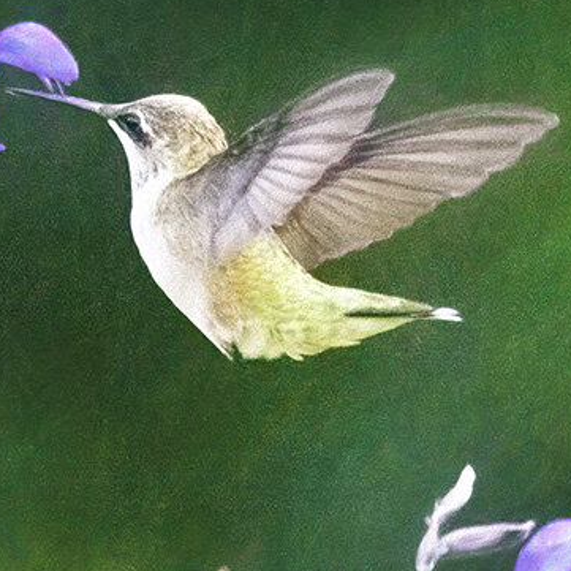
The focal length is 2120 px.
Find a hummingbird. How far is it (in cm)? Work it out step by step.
Position in the image: (293, 203)
Opposite edges: (136, 236), (554, 122)
Size in pixels = sqrt((554 - 136)^2 + (236 - 122)^2) = 433 px
True size: about 7.4 cm
Distance from the camera = focal length * true size / size in pixels = 2120 * 7.4 / 433 = 36.2 cm
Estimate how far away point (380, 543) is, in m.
0.37
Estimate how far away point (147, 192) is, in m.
0.36
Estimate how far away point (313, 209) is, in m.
0.35
